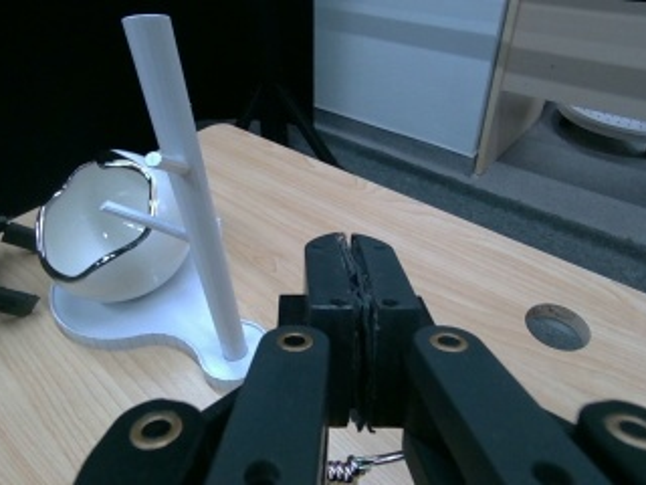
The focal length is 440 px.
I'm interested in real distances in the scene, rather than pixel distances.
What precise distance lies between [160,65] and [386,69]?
1595mm

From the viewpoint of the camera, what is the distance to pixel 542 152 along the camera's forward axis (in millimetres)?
1746

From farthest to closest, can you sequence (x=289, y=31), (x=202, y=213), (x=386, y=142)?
1. (x=386, y=142)
2. (x=289, y=31)
3. (x=202, y=213)

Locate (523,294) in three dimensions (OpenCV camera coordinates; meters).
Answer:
(0.181, 0.047, 0.403)

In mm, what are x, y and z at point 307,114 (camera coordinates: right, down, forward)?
(-57, -475, 1626)

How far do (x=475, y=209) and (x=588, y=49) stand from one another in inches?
21.56

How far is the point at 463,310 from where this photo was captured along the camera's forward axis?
0.390m

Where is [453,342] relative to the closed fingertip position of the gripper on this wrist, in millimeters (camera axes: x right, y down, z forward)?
(17, 10, -41)

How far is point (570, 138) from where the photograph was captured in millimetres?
1820

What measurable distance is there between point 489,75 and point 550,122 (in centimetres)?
69.4

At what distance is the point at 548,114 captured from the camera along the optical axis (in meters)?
1.991

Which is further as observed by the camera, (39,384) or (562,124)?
(562,124)

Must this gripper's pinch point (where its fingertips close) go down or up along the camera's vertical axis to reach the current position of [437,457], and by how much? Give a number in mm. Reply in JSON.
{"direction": "down", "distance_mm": 27}

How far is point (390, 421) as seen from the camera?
82 mm

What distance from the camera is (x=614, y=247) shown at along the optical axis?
4.400ft

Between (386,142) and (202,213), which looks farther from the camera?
(386,142)

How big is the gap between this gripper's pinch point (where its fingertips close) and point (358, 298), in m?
0.027

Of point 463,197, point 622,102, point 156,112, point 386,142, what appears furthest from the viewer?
point 386,142

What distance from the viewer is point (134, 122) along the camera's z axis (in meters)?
1.620

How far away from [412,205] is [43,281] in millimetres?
405

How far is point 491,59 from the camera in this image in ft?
4.532

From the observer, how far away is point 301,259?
1.463 feet

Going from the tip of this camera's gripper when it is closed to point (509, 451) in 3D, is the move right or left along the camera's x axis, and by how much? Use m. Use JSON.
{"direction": "right", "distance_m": 0.016}

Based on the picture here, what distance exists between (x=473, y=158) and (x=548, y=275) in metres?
1.279

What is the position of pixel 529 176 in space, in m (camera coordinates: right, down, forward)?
(0.750, -0.239, 1.619)

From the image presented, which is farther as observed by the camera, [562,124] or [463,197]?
[562,124]

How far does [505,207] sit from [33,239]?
4.620 ft
